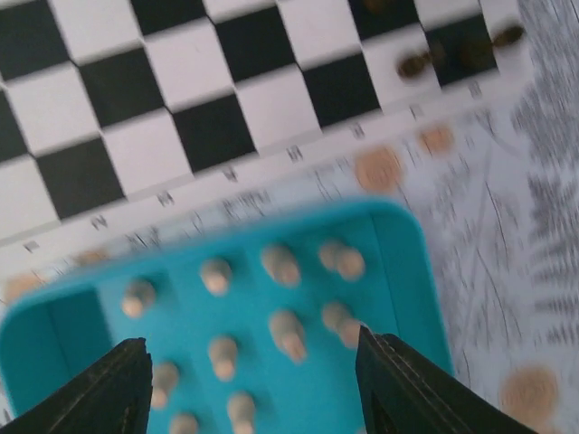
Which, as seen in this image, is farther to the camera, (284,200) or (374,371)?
(284,200)

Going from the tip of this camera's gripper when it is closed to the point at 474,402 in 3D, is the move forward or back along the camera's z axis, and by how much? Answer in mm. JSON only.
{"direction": "back", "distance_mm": 32}

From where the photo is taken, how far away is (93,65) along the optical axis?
0.191 m

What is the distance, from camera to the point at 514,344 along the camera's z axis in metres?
0.251

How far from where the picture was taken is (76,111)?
191 millimetres

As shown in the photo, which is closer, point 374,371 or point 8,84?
point 374,371

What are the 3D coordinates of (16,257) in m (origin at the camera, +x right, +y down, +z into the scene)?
(-0.143, 0.021, 0.190)

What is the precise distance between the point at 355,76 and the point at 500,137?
0.311ft

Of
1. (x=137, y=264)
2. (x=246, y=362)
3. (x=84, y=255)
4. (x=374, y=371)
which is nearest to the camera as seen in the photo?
(x=374, y=371)

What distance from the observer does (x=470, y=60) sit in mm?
231

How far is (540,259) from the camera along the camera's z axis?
0.250 metres

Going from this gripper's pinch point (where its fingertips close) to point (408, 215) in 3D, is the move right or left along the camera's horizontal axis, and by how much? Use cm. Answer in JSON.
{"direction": "right", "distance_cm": 5.7}

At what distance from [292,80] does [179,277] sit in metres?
0.123

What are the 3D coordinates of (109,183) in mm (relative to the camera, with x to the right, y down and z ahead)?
(-95, -18, 197)

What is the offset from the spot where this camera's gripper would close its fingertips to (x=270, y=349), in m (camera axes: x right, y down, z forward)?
(-0.005, 0.040, 0.125)

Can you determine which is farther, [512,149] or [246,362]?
[512,149]

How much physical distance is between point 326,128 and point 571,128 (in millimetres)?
152

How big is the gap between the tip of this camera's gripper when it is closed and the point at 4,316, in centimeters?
11.4

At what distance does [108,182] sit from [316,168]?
11.2 centimetres

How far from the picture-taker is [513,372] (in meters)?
0.253

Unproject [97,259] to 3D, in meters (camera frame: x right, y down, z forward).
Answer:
(-0.103, 0.022, 0.198)

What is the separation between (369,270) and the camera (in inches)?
8.94

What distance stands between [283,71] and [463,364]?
204mm

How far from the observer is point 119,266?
16.5 centimetres

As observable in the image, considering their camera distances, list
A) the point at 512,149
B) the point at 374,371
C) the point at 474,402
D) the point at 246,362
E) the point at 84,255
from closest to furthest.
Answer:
the point at 474,402 → the point at 374,371 → the point at 84,255 → the point at 246,362 → the point at 512,149

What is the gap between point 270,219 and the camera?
0.708ft

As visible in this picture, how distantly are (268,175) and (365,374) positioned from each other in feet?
0.456
